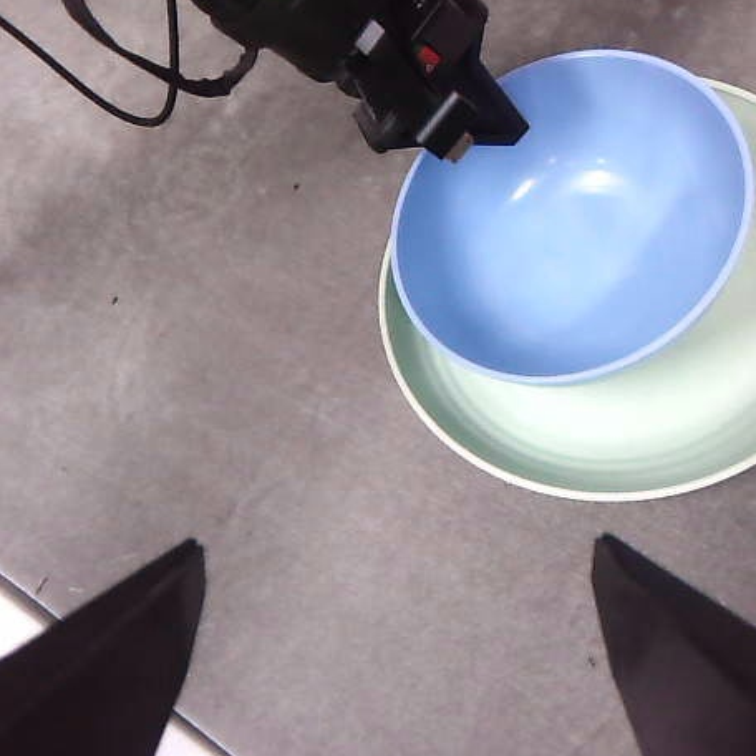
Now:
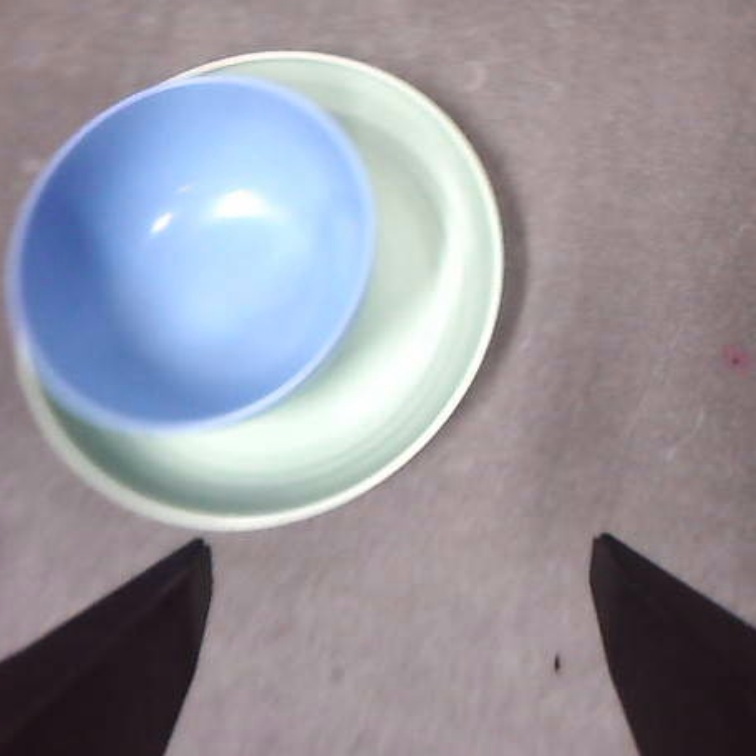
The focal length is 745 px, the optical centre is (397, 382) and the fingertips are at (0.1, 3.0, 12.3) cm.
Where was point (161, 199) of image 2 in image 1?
[531, 164]
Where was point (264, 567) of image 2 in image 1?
[543, 541]
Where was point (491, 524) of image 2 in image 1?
out of view
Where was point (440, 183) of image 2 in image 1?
out of view
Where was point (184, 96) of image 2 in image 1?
[582, 66]
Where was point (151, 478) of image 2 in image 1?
[449, 413]
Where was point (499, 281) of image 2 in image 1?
out of view
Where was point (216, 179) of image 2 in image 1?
[589, 152]
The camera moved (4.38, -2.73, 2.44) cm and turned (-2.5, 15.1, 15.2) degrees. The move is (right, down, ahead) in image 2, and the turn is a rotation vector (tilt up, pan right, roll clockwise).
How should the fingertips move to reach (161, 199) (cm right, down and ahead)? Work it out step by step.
Match in image 1: (531, 164)
Lens distortion: small
With the camera's turn undone = (531, 164) rotated by (2.5, -15.1, -15.2) degrees = (269, 127)
Parallax in x = 269 − 161 = 108 px
Pixels from centre = 269 − 397 = -128 px
Depth = (focal length × move right − pixels from centre × move ahead) ÷ parallax = (745 × 4.38 − (-128) × 2.44) ÷ 108 = (3263.1 − (-312.32)) ÷ 108 = 3575.42 ÷ 108 = 33.1 cm
Right of the camera = (x − centre x) × depth ÷ focal length = (161 − 397) × 33.1 ÷ 745 = -10.5 cm
Down from the camera = (y − centre y) × depth ÷ focal length = (199 − 382) × 33.1 ÷ 745 = -8.1 cm
Offset = (right, down, depth) − fingertips = (-10.5, -8.1, 33.1) − (0.1, 3.0, 12.3) = (-10.6, -11.1, 20.8) cm
Is that point where the fingertips would close? no
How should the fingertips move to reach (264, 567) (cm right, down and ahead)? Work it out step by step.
Match in image 1: (543, 541)
Lens distortion: small
With the camera's turn undone = (543, 541) rotated by (2.5, -15.1, -15.2) degrees = (378, 487)
Parallax in x = 378 − 264 = 114 px
Pixels from centre = 378 − 397 = -19 px
Depth = (focal length × move right − pixels from centre × move ahead) ÷ parallax = (745 × 4.38 − (-19) × 2.44) ÷ 114 = (3263.1 − (-46.36)) ÷ 114 = 3309.46 ÷ 114 = 29.0 cm
Right of the camera = (x − centre x) × depth ÷ focal length = (264 − 397) × 29.0 ÷ 745 = -5.2 cm
Down from the camera = (y − centre y) × depth ÷ focal length = (567 − 382) × 29.0 ÷ 745 = 7.2 cm
Offset = (right, down, depth) − fingertips = (-5.2, 7.2, 29.0) − (0.1, 3.0, 12.3) = (-5.3, 4.2, 16.7) cm
Is that point where the fingertips would close? no
